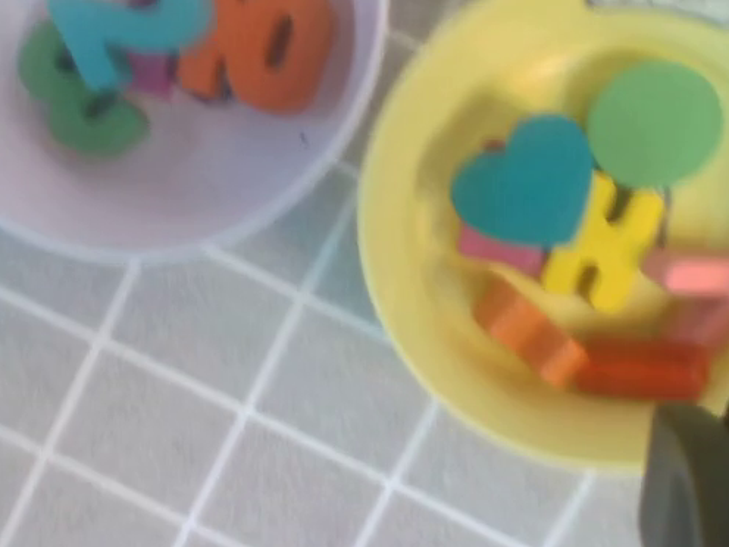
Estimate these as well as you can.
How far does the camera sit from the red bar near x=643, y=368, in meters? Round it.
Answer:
The camera is 0.23 m from the red bar near x=643, y=368.
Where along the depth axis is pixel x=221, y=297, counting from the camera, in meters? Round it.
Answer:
About 0.26 m.
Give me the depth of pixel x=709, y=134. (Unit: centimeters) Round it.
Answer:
23 cm or so.
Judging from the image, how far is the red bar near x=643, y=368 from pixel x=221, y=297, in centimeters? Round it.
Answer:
Approximately 12 cm.
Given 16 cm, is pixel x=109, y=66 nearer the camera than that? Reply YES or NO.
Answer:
NO.
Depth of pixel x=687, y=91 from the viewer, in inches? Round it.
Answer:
The camera is 9 in from pixel x=687, y=91.
